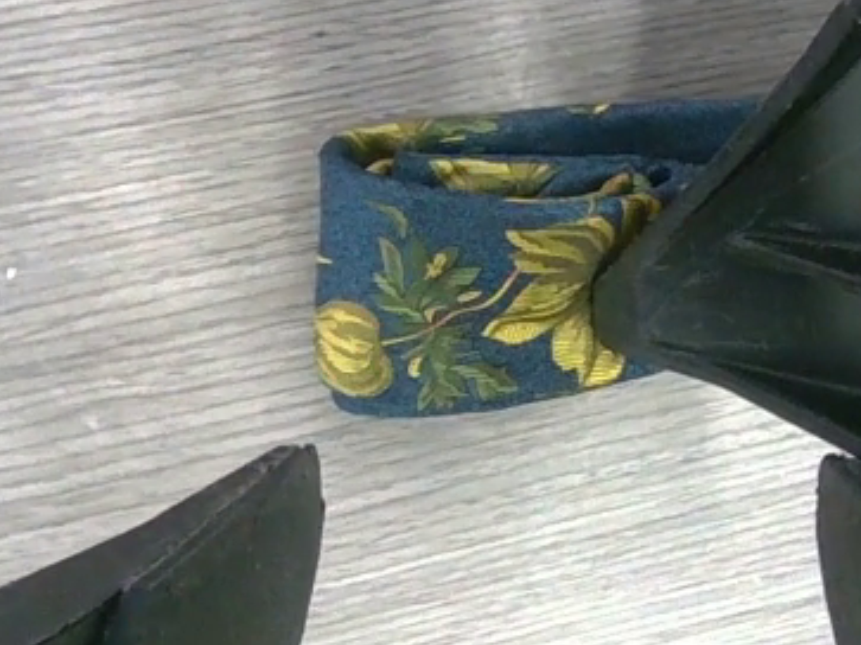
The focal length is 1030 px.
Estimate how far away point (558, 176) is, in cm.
17.3
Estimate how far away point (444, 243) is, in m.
0.16
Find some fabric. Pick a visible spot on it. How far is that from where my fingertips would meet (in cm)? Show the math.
Where the fingertips would meet: pixel (566, 476), depth ≈ 14.9 cm
Fabric: pixel (482, 209), depth ≈ 16.3 cm
Ahead = object depth - fingertip depth = 16.3 - 14.9 = 1.4 cm
Right of the fingertips ≈ -1.3 cm
Down from the fingertips ≈ -4.1 cm
Distance = √(ahead² + right² + down²) = √(1.4² + (-1.3)² + (-4.1)²) = 4.5 cm
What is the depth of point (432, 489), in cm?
20.6
